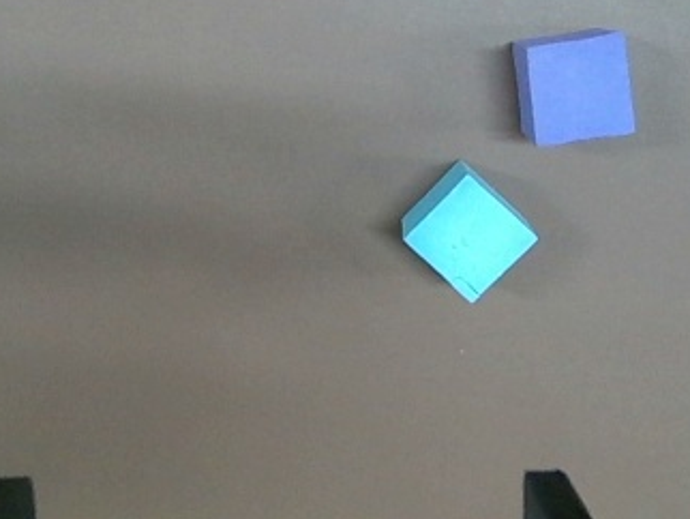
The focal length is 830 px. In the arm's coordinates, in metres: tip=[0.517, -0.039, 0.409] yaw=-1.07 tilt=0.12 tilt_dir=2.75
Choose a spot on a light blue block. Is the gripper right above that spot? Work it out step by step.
Light blue block: pixel (463, 226)
Going straight down, the gripper lands at: (369, 155)
Error right in the picture: about 0.060 m
Error up in the picture: about -0.036 m
Picture right, in the arm's axes = (cos(yaw), sin(yaw)) = (cos(-1.07), sin(-1.07)) = (0.480, -0.877)
Picture up, in the arm's axes = (-sin(yaw), cos(yaw)) = (0.877, 0.480)
Move = error right * picture right + error up * picture up = 0.060 * (0.480, -0.877) + (-0.036) * (0.877, 0.480) = (-0.003, -0.070) m
Target = tip + move = (0.517, -0.039) + (-0.003, -0.070) = (0.514, -0.109) m
Distance to move = sqrt((-0.003)^2 + (-0.070)^2) = 0.070 m
Lined up (within 0.02 m)? 0.070 >= 0.02, so no
